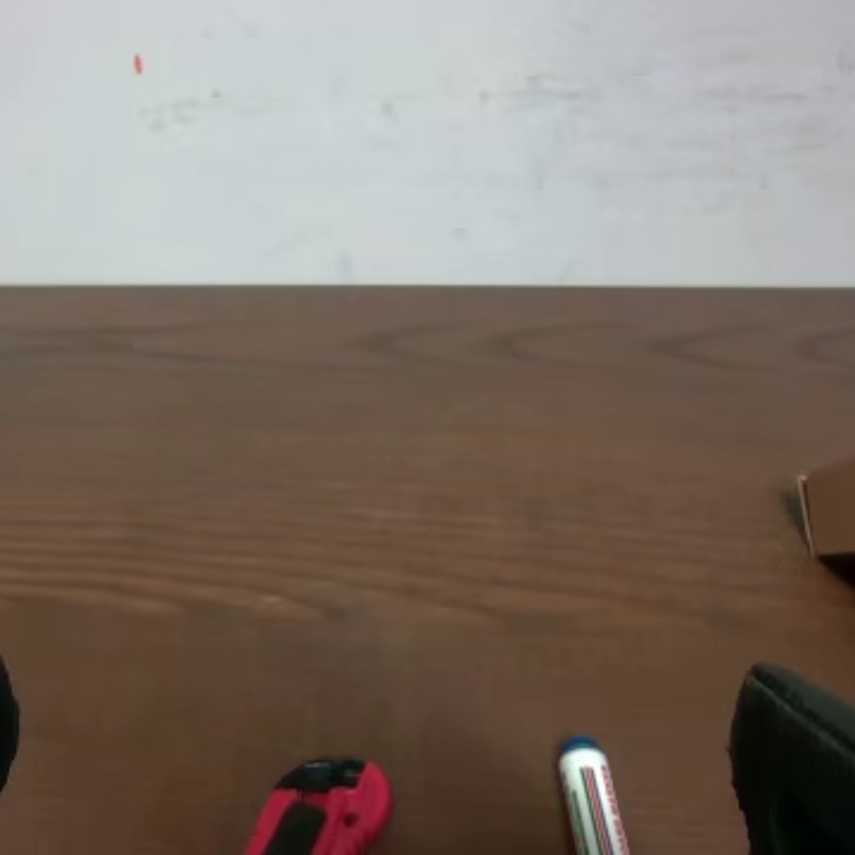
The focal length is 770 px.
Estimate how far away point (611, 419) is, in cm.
44.4
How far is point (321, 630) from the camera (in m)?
0.317
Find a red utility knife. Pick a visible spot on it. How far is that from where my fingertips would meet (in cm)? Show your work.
Where the fingertips would meet: at (360, 702), depth ≈ 9.5 cm
Red utility knife: at (326, 808), depth ≈ 24.2 cm
Ahead = object depth - fingertip depth = 24.2 - 9.5 = 14.7 cm
Right of the fingertips ≈ -1.2 cm
Down from the fingertips ≈ 8.6 cm
Distance = √(ahead² + right² + down²) = √(14.7² + (-1.2)² + 8.6²) = 17.1 cm
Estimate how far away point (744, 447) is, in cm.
41.9
